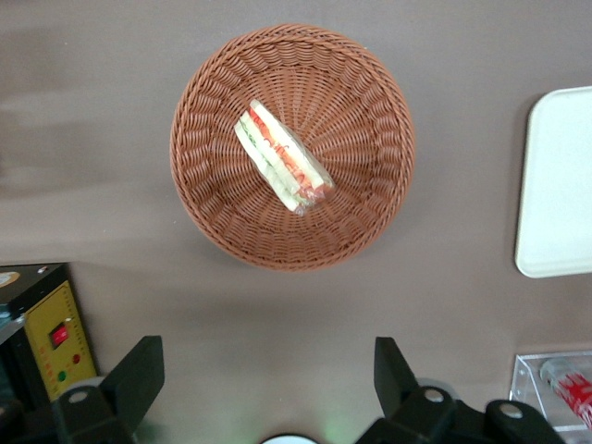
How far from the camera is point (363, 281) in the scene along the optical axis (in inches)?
21.50

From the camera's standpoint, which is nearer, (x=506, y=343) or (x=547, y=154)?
(x=547, y=154)

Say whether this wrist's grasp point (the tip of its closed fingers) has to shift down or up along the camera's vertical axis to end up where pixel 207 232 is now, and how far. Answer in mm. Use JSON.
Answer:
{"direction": "up", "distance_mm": 45}

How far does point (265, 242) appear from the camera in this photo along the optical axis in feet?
1.606

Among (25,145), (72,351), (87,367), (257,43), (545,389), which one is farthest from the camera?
(545,389)

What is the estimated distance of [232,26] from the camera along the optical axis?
0.429 metres

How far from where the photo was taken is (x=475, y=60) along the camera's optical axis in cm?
44.5

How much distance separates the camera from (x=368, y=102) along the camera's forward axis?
438 mm

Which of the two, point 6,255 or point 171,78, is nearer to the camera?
point 171,78

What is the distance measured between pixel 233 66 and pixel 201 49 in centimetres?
6.6

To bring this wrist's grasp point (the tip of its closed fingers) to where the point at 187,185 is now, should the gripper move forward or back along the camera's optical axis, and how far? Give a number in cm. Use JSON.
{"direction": "forward", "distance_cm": 28.0}

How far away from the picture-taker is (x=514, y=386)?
0.613 metres

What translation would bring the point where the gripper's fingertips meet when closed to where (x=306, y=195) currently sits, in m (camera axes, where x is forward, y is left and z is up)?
(0.202, -0.020, 0.084)

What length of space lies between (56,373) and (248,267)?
0.968 ft

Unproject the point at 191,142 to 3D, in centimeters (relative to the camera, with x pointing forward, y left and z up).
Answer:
(43.5, 13.1, 10.2)

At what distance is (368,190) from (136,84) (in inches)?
12.86

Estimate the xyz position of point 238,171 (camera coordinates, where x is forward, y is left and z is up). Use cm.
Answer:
(47.4, 8.0, 7.3)

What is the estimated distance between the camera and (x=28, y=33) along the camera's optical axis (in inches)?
16.95

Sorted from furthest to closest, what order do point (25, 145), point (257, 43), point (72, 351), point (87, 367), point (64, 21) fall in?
point (87, 367), point (72, 351), point (25, 145), point (64, 21), point (257, 43)

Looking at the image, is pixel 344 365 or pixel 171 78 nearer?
pixel 171 78

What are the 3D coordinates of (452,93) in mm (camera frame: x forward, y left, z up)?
(458, -198, 171)

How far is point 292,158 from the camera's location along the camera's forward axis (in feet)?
1.241

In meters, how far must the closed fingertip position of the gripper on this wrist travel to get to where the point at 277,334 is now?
0.430

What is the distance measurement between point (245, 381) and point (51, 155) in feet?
1.480

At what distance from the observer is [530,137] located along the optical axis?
46.8cm

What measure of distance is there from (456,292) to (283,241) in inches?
11.17
